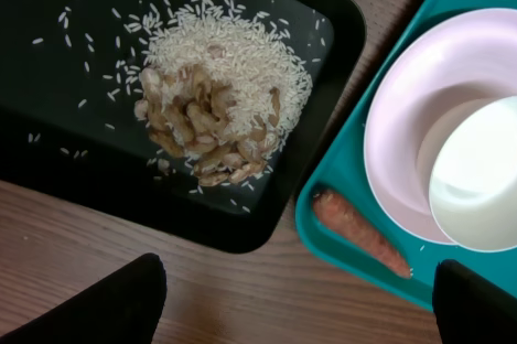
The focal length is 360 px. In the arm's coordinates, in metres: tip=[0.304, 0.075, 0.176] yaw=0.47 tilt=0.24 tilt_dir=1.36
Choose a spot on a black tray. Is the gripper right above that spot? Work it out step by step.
Black tray: pixel (13, 57)
Where the gripper would land: (263, 132)
Error right in the picture ~ -0.160 m
Error up in the picture ~ 0.050 m
Picture right, in the arm's axes = (cos(yaw), sin(yaw)) = (cos(0.47), sin(0.47)) = (0.892, 0.453)
Picture up, in the arm's axes = (-sin(yaw), cos(yaw)) = (-0.453, 0.892)
Move = error right * picture right + error up * picture up = -0.160 * (0.892, 0.453) + 0.050 * (-0.453, 0.892) = (-0.165, -0.028) m
Target = tip + move = (0.304, 0.075) + (-0.165, -0.028) = (0.139, 0.047) m
Distance to move = sqrt((-0.165)**2 + (-0.028)**2) = 0.167 m
Lined up (within 0.02 m)? 0.167 >= 0.02, so no
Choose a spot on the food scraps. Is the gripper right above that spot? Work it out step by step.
Food scraps: pixel (217, 90)
Where the gripper would land: (263, 132)
Error right in the picture ~ -0.029 m
Error up in the picture ~ 0.031 m
Picture right, in the arm's axes = (cos(yaw), sin(yaw)) = (cos(0.47), sin(0.47)) = (0.892, 0.453)
Picture up, in the arm's axes = (-sin(yaw), cos(yaw)) = (-0.453, 0.892)
Move = error right * picture right + error up * picture up = -0.029 * (0.892, 0.453) + 0.031 * (-0.453, 0.892) = (-0.040, 0.015) m
Target = tip + move = (0.304, 0.075) + (-0.040, 0.015) = (0.264, 0.090) m
Distance to move = sqrt((-0.040)**2 + 0.015**2) = 0.043 m
Lined up (within 0.02 m)? 0.043 >= 0.02, so no
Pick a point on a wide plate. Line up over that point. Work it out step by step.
Wide plate: pixel (410, 136)
Where the gripper would land: (263, 132)
Error right in the picture ~ 0.115 m
Error up in the picture ~ -0.007 m
Picture right, in the arm's axes = (cos(yaw), sin(yaw)) = (cos(0.47), sin(0.47)) = (0.892, 0.453)
Picture up, in the arm's axes = (-sin(yaw), cos(yaw)) = (-0.453, 0.892)
Move = error right * picture right + error up * picture up = 0.115 * (0.892, 0.453) + (-0.007) * (-0.453, 0.892) = (0.106, 0.046) m
Target = tip + move = (0.304, 0.075) + (0.106, 0.046) = (0.410, 0.121) m
Distance to move = sqrt(0.106**2 + 0.046**2) = 0.116 m
Lined up already (within 0.02 m)? 0.116 >= 0.02, so no
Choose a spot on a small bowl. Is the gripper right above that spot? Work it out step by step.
Small bowl: pixel (509, 172)
Where the gripper would land: (263, 132)
Error right in the picture ~ 0.204 m
Error up in the picture ~ -0.038 m
Picture right, in the arm's axes = (cos(yaw), sin(yaw)) = (cos(0.47), sin(0.47)) = (0.892, 0.453)
Picture up, in the arm's axes = (-sin(yaw), cos(yaw)) = (-0.453, 0.892)
Move = error right * picture right + error up * picture up = 0.204 * (0.892, 0.453) + (-0.038) * (-0.453, 0.892) = (0.199, 0.059) m
Target = tip + move = (0.304, 0.075) + (0.199, 0.059) = (0.503, 0.134) m
Distance to move = sqrt(0.199**2 + 0.059**2) = 0.208 m
Lined up (within 0.02 m)? 0.208 >= 0.02, so no
